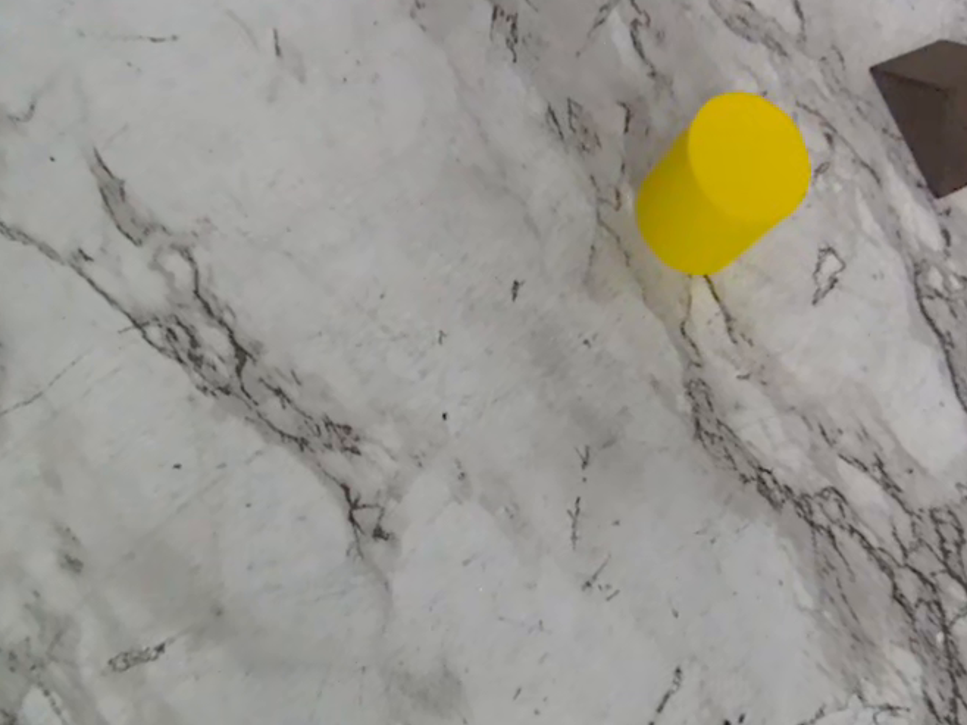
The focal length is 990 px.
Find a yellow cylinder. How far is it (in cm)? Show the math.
Location: (722, 180)
Edge pixels: (671, 146), (774, 227)
Size in the image = √((774 - 671)² + (227 - 146)²) = 131 px
Actual size ≈ 2.8 cm
Distance = focal length × actual size / size in the image = 990 × 2.8 / 131 = 21.2 cm
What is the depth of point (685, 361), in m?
0.24
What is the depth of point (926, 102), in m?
0.26
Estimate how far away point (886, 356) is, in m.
0.25
